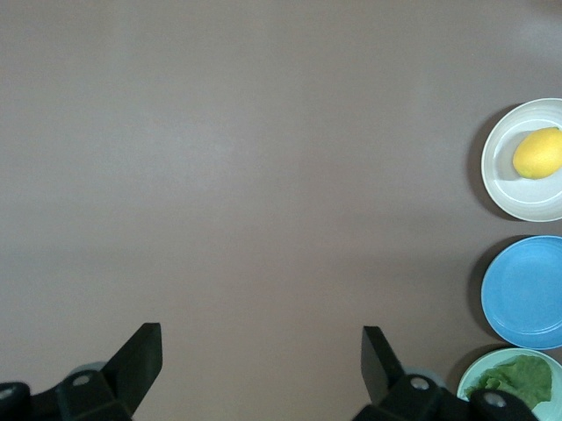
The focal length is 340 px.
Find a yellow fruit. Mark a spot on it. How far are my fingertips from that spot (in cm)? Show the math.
Where the fingertips would meet: at (262, 342), depth ~ 16.4 cm
Yellow fruit: at (537, 157), depth ~ 50.1 cm
Forward = object depth - fingertip depth = 50.1 - 16.4 = 33.7 cm
Right of the fingertips ~ 38.8 cm
Down from the fingertips ~ -14.7 cm
Straight-line distance = sqrt(forward**2 + right**2 + down**2) = sqrt(33.7**2 + 38.8**2 + (-14.7)**2) = 53.5 cm
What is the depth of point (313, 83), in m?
0.575
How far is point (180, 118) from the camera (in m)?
0.592
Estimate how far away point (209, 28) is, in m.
0.575
